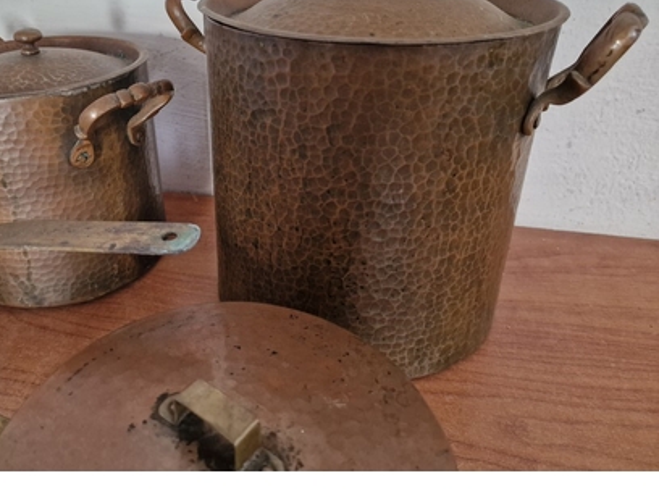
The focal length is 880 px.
the copper pot lid @ [226, 399] or the large hammered copper pot @ [380, 141] farther away: the large hammered copper pot
far object the copper pan @ [41, 152] vs the curved brass handle @ [588, 63]: the copper pan
